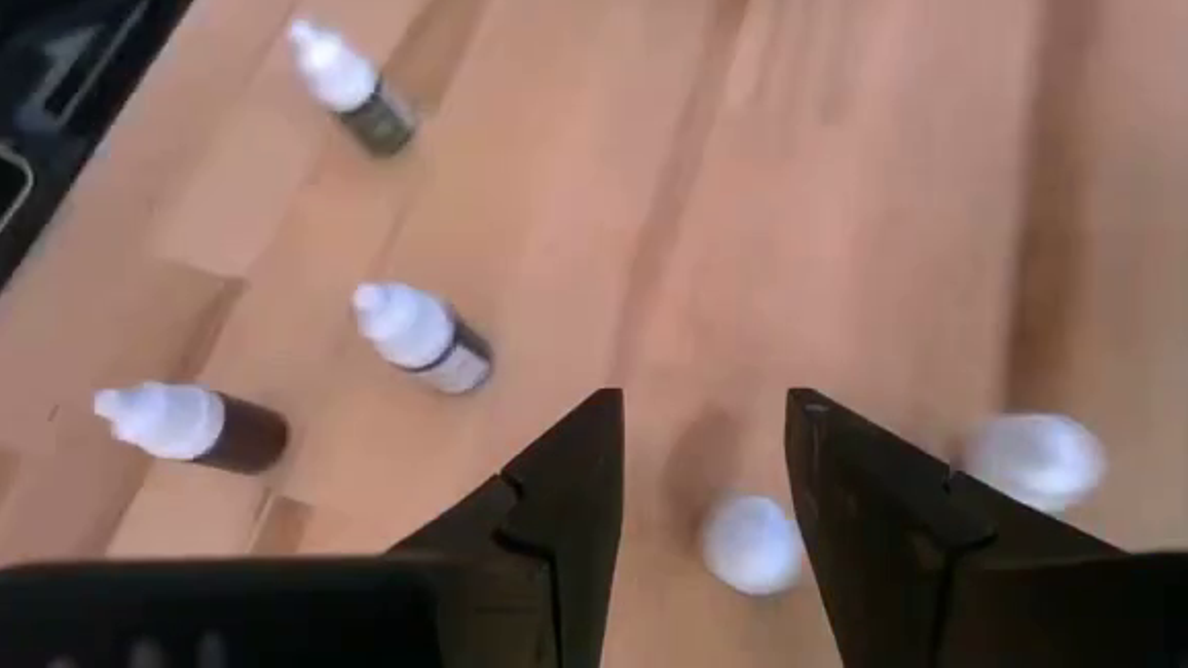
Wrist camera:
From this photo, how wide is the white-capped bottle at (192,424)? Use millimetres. 18 millimetres.
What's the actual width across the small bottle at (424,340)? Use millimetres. 18 millimetres.
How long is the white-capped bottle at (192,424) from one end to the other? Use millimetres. 49 millimetres.
